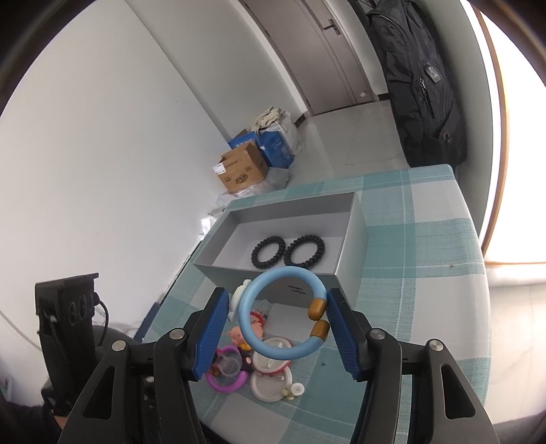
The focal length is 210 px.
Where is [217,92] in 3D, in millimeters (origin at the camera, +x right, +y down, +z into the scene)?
(-466, -1106, 1280)

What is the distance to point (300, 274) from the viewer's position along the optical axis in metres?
0.125

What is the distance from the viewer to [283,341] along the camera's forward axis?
0.602 feet

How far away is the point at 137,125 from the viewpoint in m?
0.838

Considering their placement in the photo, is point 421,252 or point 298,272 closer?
point 298,272

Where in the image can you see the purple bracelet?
[225, 384]

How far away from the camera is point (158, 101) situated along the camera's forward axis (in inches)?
35.73

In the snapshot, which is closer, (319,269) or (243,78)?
(319,269)

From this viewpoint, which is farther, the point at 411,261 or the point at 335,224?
the point at 335,224

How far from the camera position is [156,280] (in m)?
0.992

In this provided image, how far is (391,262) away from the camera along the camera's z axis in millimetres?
188

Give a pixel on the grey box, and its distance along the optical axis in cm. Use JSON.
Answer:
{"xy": [351, 239], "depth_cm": 16.9}

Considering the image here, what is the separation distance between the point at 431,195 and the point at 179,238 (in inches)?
46.30

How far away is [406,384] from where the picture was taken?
0.106 m

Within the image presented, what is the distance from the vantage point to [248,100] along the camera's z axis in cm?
156.3

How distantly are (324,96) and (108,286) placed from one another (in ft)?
8.786

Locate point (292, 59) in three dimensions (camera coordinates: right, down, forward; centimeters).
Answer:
(16.7, -204.0, 177.4)

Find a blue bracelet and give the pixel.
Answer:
(246, 307)

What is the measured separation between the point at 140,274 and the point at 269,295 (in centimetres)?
100.6

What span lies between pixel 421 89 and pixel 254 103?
172.5cm
